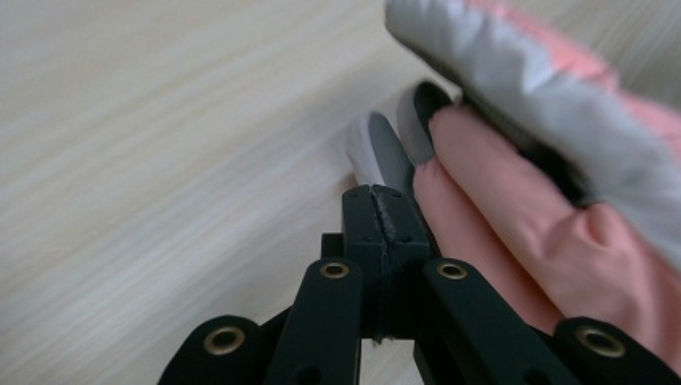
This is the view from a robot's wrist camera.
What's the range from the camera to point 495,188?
99 millimeters
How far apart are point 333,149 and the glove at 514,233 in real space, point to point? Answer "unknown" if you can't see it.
113 millimeters
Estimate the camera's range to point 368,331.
80 millimeters
